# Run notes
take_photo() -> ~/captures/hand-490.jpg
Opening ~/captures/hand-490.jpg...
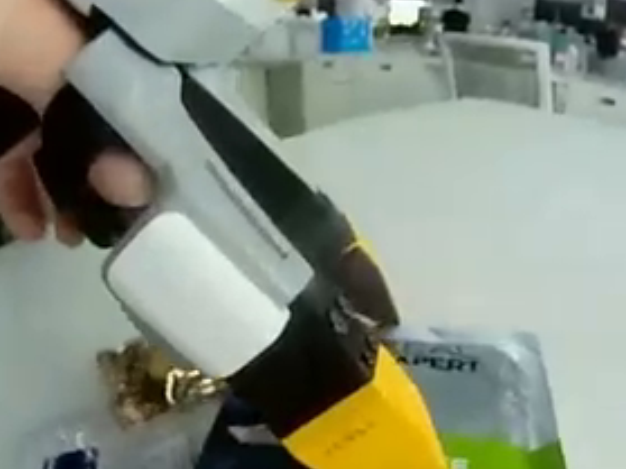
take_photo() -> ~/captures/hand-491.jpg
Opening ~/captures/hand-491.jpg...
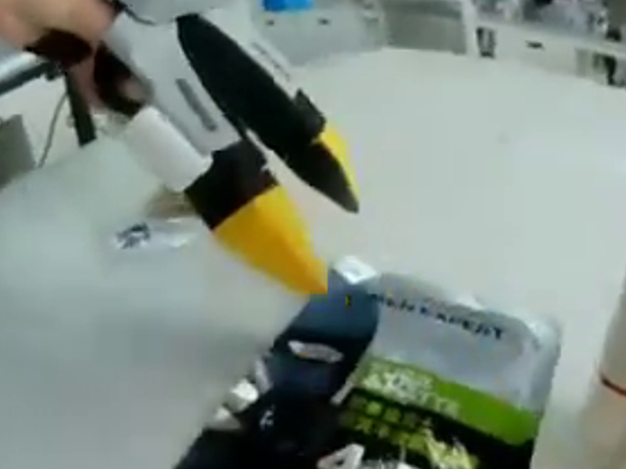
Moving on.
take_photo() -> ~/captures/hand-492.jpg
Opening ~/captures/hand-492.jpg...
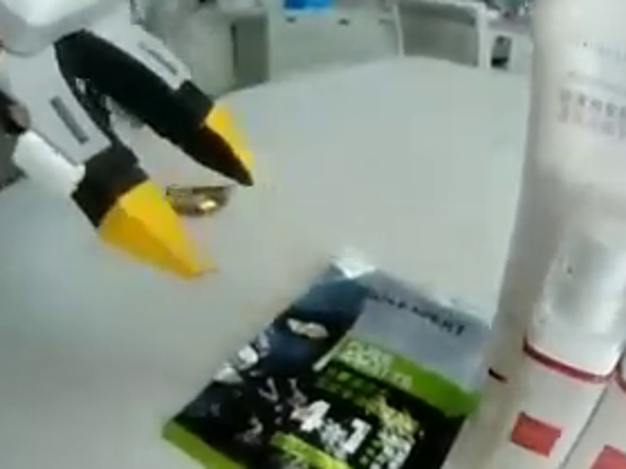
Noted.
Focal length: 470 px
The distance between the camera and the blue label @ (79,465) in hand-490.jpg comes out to 0.14 metres.
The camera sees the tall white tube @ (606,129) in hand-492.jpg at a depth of 0.12 metres.
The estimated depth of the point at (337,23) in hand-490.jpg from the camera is 2.74 metres.
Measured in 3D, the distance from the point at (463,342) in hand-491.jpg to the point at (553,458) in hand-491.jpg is 0.07 metres.
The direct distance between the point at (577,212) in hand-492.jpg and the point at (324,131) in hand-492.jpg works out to 0.44 metres.
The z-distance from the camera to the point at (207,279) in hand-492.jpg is 0.30 metres.
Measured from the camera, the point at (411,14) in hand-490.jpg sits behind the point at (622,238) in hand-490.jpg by 4.03 metres.
